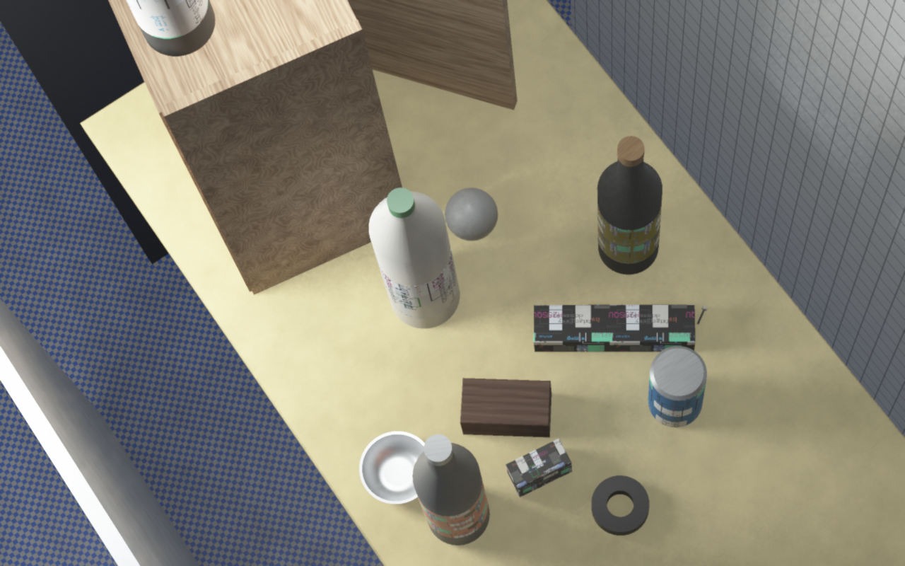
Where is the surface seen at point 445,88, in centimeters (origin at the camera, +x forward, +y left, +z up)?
(252.2, 0.9, 25.2)

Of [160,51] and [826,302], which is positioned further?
[826,302]

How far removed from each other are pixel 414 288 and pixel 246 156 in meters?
0.288

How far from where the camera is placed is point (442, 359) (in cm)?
240.4

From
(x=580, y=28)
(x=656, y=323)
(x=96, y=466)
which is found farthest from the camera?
(x=580, y=28)

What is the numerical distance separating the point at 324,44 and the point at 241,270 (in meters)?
0.490

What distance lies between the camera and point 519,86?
2.525m

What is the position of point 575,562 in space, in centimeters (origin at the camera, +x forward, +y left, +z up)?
(230.5, -14.6, -33.1)

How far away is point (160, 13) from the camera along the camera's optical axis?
1893mm

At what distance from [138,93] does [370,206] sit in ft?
1.318

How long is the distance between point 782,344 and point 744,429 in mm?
117

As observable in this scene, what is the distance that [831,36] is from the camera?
232.3 centimetres

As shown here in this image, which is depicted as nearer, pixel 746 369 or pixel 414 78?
pixel 746 369

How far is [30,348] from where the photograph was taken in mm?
2774

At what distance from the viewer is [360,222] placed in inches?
94.40

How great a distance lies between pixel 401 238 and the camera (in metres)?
2.179

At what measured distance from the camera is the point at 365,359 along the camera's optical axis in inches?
94.97
